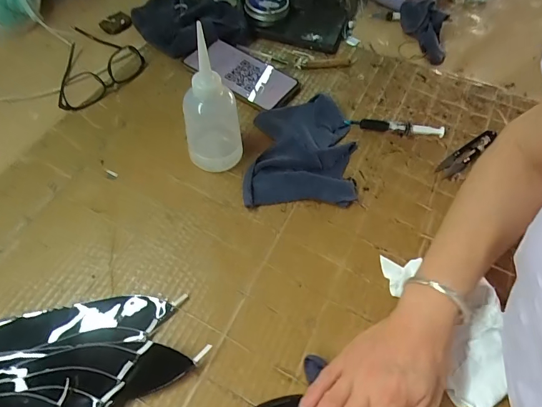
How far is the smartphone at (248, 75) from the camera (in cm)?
53.9
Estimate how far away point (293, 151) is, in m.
0.459
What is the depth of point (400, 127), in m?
0.489
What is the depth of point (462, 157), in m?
0.482
